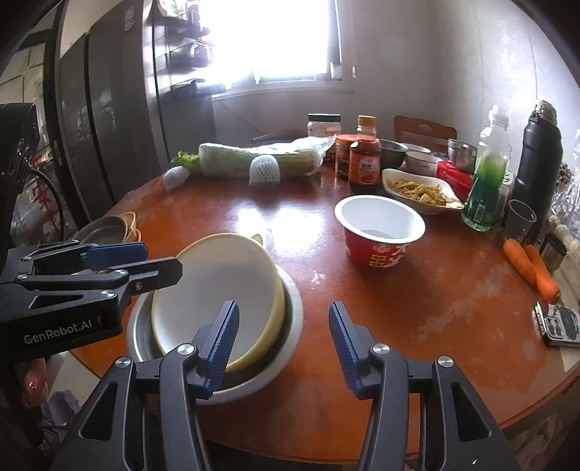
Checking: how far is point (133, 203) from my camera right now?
It's 45.8 cm away.
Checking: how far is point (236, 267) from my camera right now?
It's 17.1 cm away.
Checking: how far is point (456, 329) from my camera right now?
It's 16.7 cm away.
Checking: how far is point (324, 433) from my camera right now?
It's 11.7 cm away.
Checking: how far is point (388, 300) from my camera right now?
It's 20.9 cm away.
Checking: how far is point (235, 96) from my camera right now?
It's 119.6 cm away.
